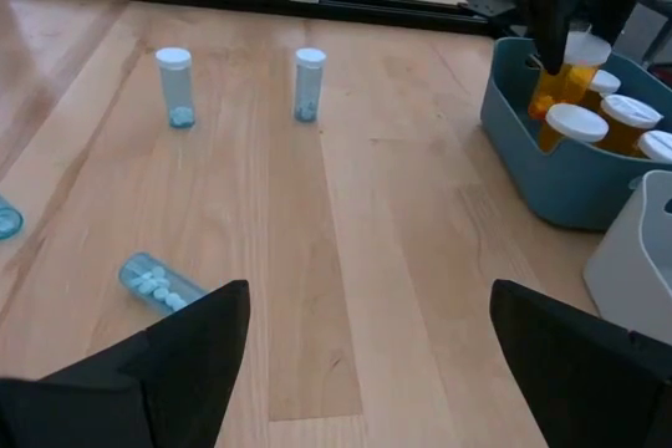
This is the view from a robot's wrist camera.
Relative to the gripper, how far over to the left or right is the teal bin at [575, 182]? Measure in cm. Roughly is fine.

16 to the right

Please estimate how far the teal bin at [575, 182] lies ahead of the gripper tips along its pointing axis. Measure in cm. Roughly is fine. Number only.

18

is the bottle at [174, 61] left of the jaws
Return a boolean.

True

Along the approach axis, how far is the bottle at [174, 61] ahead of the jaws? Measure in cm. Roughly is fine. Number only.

24

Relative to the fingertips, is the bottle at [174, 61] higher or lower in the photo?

Higher

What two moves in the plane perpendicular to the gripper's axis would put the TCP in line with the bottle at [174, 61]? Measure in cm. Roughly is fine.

13 to the left; 7 up

